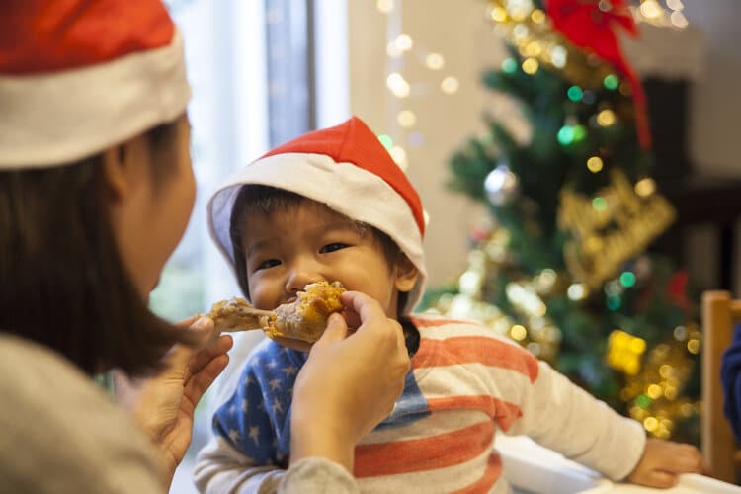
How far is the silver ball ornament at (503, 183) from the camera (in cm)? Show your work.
Edges: (501, 164), (501, 205)
Actual size ~ 11.1 cm
Size in the image = 205 - 164 = 41 px
Focal length ~ 840 px
Depth = focal length * actual size / size in the image = 840 * 11.1 / 41 = 227.4 cm
